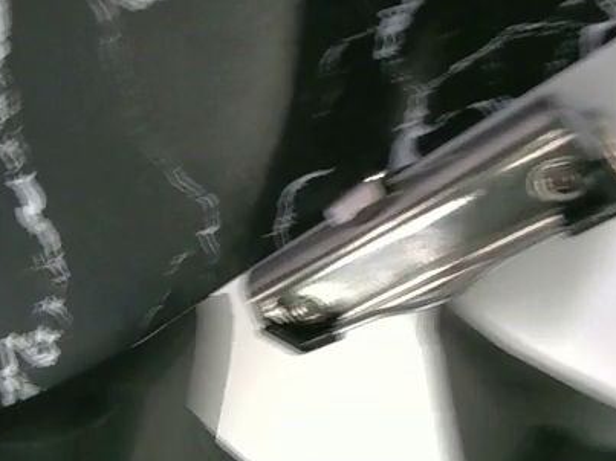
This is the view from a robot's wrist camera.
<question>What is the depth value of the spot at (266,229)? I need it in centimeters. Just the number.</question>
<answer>15.4</answer>
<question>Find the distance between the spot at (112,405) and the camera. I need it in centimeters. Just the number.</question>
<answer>8.1</answer>
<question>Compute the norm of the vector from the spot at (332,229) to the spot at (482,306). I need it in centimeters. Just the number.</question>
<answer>4.2</answer>
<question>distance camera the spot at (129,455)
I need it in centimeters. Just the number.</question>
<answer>8.0</answer>
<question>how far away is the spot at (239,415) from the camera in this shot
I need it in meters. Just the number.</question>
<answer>0.206</answer>
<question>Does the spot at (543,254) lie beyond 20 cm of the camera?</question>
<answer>no</answer>
